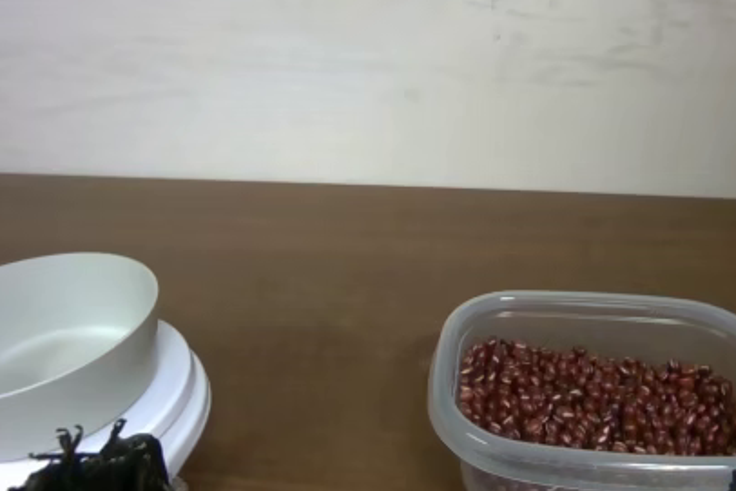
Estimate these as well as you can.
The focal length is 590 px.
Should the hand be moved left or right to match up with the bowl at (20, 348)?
left
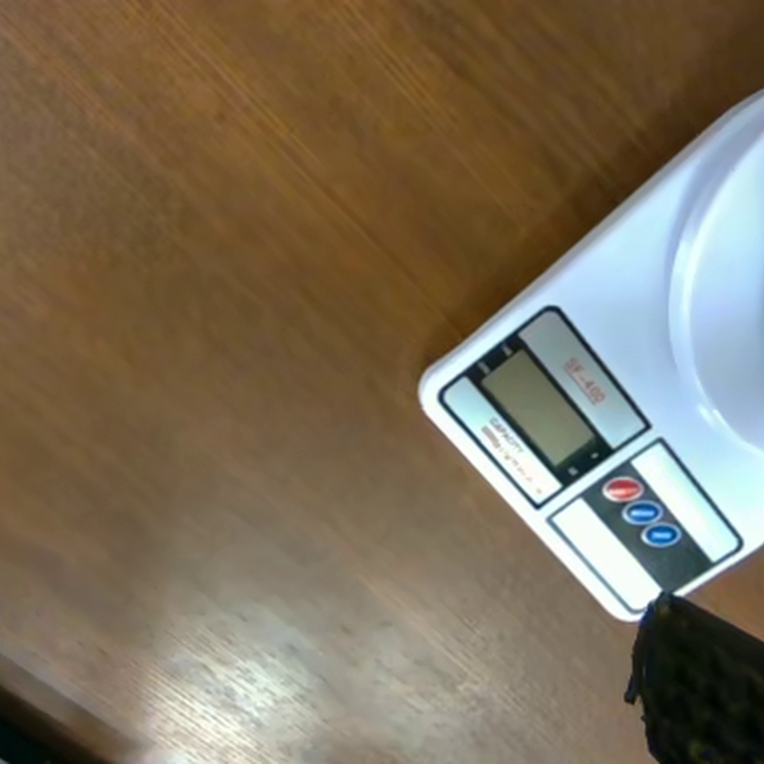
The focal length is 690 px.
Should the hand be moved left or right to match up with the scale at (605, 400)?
right
